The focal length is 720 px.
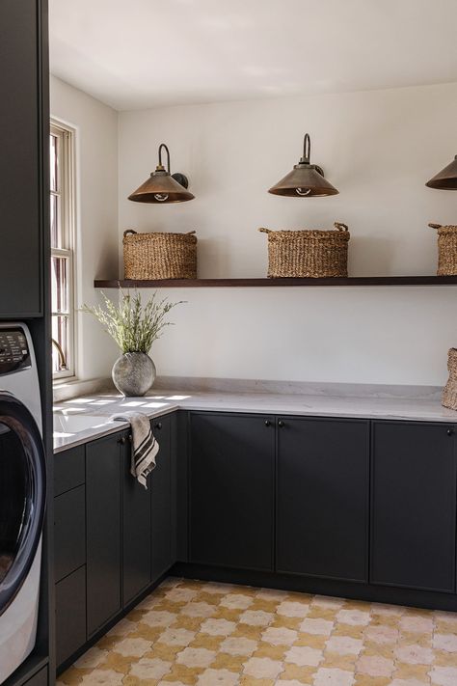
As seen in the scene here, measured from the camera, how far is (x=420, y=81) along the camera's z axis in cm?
378

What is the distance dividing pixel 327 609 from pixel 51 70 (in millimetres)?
2937

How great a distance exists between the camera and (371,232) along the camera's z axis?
397 centimetres

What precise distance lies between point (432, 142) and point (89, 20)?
191 centimetres

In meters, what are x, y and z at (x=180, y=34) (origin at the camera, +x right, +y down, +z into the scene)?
(-0.21, -1.33, 3.12)

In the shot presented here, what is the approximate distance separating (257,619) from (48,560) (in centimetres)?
128

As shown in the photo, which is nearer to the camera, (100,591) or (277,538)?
(100,591)

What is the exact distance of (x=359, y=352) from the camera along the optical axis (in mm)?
4008

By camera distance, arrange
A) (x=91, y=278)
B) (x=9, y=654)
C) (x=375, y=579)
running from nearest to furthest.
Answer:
(x=9, y=654), (x=375, y=579), (x=91, y=278)

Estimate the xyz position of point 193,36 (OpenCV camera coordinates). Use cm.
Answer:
(-15, -133, 314)

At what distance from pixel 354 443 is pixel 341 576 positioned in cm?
65

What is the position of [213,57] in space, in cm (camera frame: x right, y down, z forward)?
(-7, -135, 341)

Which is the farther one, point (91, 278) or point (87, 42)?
point (91, 278)

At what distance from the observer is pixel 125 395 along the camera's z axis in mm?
3920

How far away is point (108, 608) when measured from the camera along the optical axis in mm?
2953

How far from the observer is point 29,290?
85.5 inches

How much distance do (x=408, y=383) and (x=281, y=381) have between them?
0.71 meters

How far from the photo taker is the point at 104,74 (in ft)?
12.0

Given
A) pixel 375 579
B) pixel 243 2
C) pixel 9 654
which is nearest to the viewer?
pixel 9 654

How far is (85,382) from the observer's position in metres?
4.02

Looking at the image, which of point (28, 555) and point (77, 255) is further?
point (77, 255)

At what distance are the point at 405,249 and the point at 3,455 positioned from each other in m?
2.58

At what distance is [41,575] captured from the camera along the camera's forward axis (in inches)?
90.4
